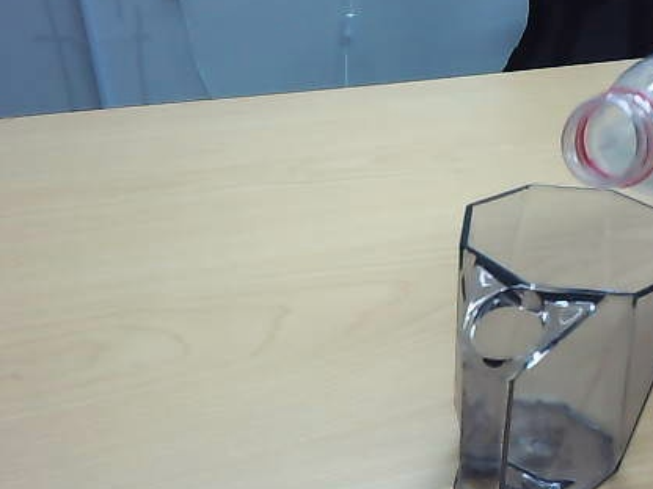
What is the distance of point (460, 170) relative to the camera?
0.55 m

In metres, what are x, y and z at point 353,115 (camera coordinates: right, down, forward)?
(0.026, -0.118, 0.659)

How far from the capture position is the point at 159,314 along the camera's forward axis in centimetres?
39.1

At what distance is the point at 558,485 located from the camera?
0.25 metres

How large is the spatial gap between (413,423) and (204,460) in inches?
3.53

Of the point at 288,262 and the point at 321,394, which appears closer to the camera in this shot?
the point at 321,394

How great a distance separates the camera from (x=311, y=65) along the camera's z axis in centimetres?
187.3

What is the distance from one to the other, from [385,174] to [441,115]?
14.5 centimetres

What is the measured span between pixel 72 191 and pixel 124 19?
1317 mm

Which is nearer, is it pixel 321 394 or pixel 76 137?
pixel 321 394

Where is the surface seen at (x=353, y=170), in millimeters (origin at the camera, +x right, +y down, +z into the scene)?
(21, -57, 551)

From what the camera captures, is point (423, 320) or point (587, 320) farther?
point (423, 320)

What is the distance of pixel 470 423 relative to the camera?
21.5 centimetres

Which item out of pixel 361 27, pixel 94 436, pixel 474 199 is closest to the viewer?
pixel 94 436

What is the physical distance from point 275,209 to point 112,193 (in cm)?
12.1

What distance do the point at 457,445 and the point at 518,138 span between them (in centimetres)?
36.7

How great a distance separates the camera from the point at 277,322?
0.38 m

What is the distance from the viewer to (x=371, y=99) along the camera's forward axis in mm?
694

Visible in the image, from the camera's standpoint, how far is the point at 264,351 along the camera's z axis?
357mm

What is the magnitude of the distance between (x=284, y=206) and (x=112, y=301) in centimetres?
14.3

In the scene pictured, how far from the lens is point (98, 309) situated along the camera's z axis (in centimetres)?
39.8

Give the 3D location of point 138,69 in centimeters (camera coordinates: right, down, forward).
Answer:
(-44.3, -41.4, 178.5)

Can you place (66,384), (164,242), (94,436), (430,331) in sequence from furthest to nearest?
1. (164,242)
2. (430,331)
3. (66,384)
4. (94,436)
